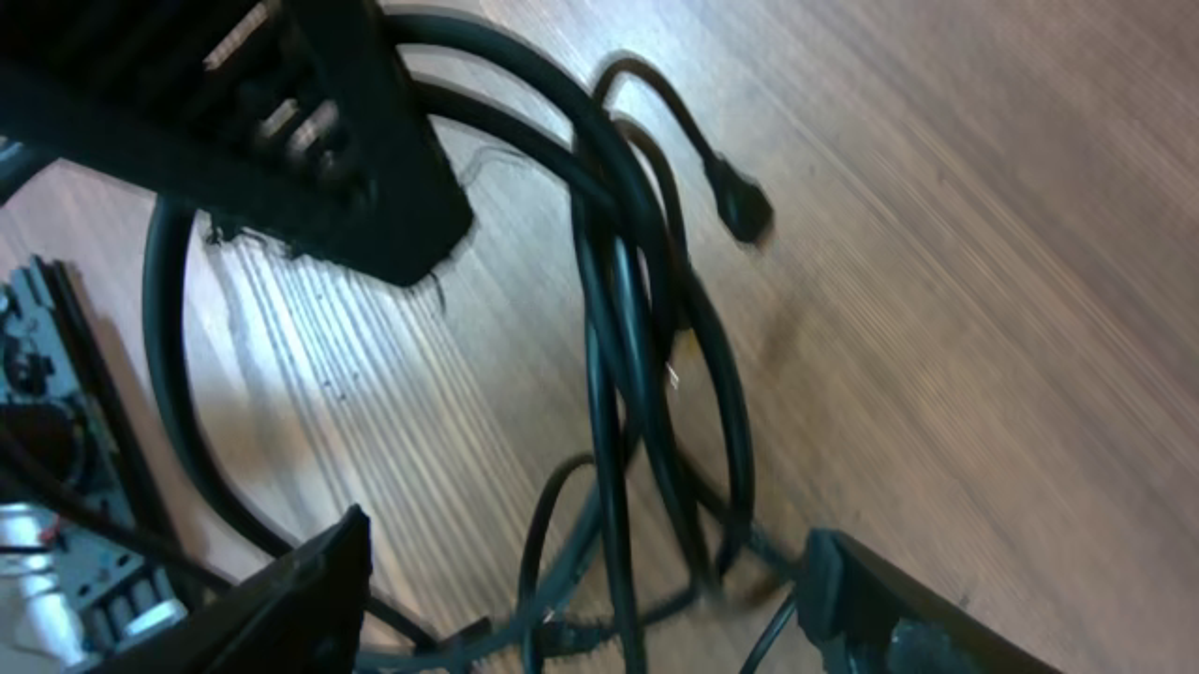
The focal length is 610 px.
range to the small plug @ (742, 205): 12.9 inches
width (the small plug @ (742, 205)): 1.0 inches
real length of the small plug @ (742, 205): 2.1 inches
